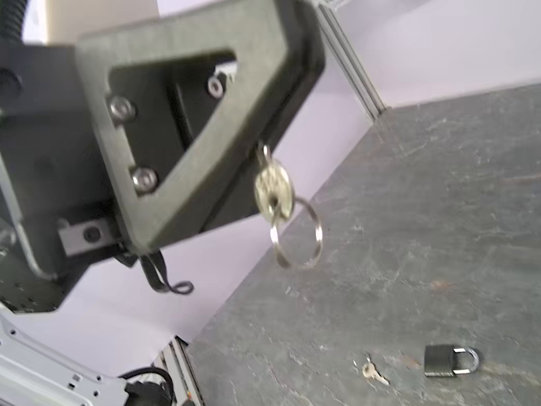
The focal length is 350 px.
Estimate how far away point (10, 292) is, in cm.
22.9
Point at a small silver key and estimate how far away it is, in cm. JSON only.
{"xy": [274, 185], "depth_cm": 9.3}
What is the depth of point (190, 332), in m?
0.816
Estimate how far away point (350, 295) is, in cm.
52.2
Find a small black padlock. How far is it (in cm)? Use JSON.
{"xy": [443, 364], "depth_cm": 35.5}
